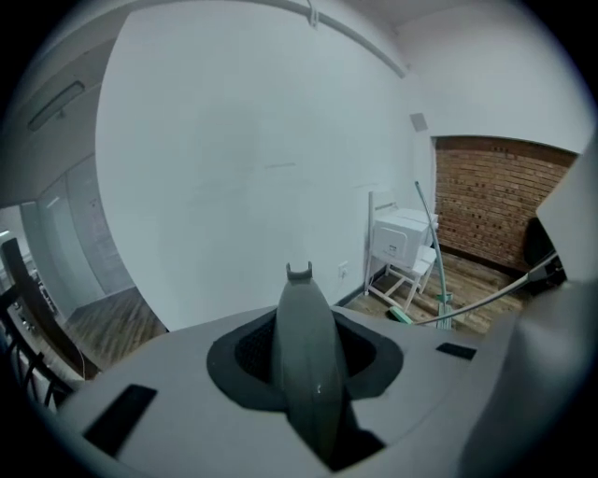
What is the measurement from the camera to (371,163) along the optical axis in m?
0.809

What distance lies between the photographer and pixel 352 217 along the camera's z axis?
83.2 cm

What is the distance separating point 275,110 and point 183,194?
1.571ft

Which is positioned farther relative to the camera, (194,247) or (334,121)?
(334,121)

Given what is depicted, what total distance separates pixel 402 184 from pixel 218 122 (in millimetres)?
1437

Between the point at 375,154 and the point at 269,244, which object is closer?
the point at 269,244

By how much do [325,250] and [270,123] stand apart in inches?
26.32

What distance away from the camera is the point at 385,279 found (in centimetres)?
122.6

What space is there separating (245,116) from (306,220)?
0.510 m

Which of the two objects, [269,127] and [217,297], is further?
[217,297]

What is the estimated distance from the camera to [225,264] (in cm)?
52.3

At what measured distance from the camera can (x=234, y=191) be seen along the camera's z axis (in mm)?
479

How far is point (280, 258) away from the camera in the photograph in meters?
0.647

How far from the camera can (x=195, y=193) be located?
1.346 ft

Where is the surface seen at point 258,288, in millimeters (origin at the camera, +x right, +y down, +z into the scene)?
(-197, 244, 626)

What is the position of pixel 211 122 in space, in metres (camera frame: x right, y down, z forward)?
(-0.310, -0.402, 0.364)

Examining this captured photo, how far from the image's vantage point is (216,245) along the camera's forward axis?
0.488 meters
